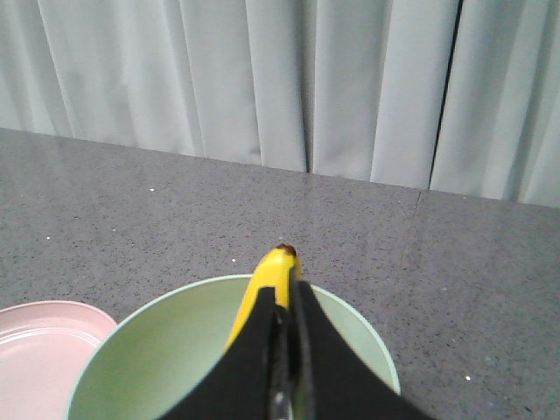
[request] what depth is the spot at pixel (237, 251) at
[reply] 544 millimeters
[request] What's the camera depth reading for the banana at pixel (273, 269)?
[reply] 139 millimeters
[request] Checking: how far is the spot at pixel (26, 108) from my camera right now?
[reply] 932 millimeters
